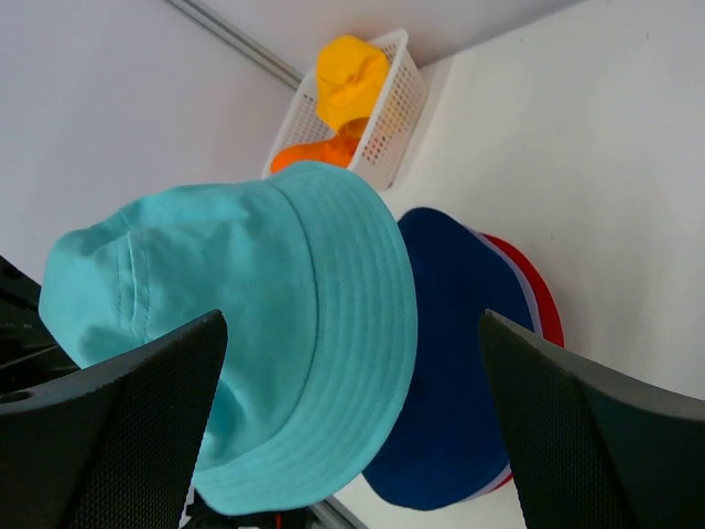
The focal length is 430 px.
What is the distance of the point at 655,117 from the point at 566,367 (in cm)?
44.2

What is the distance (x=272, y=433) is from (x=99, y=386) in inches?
6.79

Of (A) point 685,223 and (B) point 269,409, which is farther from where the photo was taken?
(A) point 685,223

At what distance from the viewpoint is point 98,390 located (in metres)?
0.079

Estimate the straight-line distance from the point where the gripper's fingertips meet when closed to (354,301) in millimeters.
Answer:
83

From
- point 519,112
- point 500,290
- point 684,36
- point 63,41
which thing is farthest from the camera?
point 63,41

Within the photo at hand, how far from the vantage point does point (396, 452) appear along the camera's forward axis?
12.41 inches

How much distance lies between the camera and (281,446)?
242 millimetres

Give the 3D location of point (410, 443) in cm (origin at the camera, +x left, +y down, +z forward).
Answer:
(-3.8, 12.6, 30.7)

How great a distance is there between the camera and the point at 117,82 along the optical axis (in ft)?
2.500

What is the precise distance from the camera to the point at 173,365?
0.348 ft

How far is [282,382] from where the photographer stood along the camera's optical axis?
0.732ft

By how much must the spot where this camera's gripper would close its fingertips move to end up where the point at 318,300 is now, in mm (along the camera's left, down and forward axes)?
(19, 0, 79)

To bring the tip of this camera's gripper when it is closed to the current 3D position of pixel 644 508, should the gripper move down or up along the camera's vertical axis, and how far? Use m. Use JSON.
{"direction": "down", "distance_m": 0.021}

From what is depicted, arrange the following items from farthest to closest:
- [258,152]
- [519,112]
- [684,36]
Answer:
[258,152] → [519,112] → [684,36]

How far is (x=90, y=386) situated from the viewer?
8.2 centimetres

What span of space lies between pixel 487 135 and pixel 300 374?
480 mm

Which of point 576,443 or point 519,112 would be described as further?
point 519,112

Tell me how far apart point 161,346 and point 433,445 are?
0.249m

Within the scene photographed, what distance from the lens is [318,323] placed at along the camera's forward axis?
227mm

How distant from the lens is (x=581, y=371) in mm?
91

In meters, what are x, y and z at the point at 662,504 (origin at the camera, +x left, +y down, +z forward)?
(-0.046, 0.036, 0.064)

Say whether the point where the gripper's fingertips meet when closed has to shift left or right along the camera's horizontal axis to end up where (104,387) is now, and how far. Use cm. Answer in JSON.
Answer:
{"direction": "left", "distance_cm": 4.7}

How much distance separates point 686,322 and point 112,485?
0.407 meters

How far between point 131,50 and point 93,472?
0.896 metres

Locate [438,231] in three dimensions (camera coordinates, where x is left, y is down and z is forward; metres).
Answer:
(-0.066, -0.029, 0.349)
